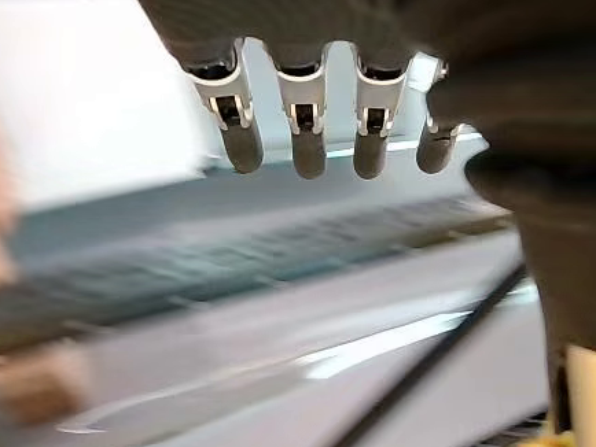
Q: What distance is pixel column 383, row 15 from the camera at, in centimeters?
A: 6.5cm.
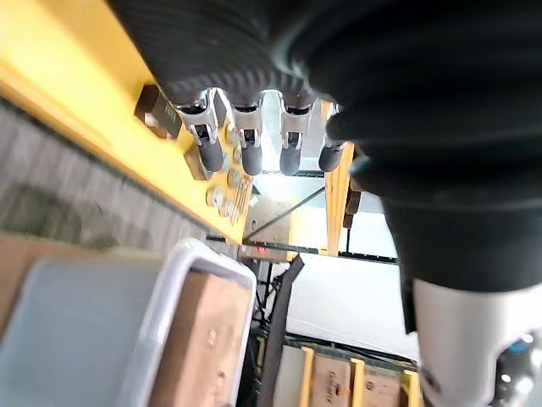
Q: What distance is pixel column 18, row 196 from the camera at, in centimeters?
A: 56.1cm.
